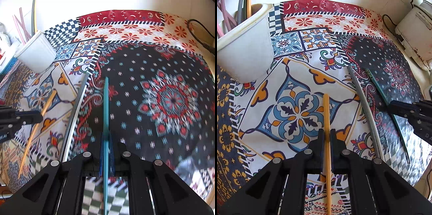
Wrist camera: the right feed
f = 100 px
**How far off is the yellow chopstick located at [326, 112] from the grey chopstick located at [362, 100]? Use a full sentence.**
Going straight from the grey chopstick located at [362, 100] to the yellow chopstick located at [326, 112] covers 6.0 centimeters.

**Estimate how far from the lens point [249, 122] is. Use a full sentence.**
Point [249, 122] has a depth from the camera of 10.9 centimeters.

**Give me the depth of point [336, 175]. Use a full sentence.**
Point [336, 175] is at a depth of 11.7 centimeters.

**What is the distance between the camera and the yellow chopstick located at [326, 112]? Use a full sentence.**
Measured from the camera, the yellow chopstick located at [326, 112] is 13.0 centimeters away.

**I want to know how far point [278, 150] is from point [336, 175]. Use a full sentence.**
Between point [278, 150] and point [336, 175], the distance is 8.4 centimeters.

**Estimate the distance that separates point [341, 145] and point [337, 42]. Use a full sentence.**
Measured in 3D, the distance from point [341, 145] to point [337, 42] is 18.2 centimeters.

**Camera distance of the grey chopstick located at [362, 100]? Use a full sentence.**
Along the camera's viewing axis, the grey chopstick located at [362, 100] is 14.8 centimeters out.

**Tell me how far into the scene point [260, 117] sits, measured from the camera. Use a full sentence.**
From the viewpoint of this photo, point [260, 117] is 11.5 centimeters away.

